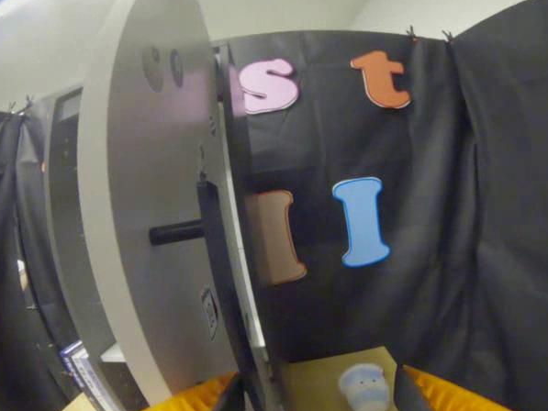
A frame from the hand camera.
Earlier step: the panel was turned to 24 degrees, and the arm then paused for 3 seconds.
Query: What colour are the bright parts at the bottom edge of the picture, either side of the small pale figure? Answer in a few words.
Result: Orange-yellow
Query: Tell me if the surface at (476,234) is nearer to the camera than 1400 mm. (yes/no)
Result: Yes.
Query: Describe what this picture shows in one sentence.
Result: A large grey door-like panel with a dark handle stands in front of a black backdrop decorated with colourful letters, with a small pale figure low down in view.
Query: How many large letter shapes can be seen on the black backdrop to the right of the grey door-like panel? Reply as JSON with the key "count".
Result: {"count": 4}
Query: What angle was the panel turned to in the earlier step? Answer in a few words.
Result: 24 degrees
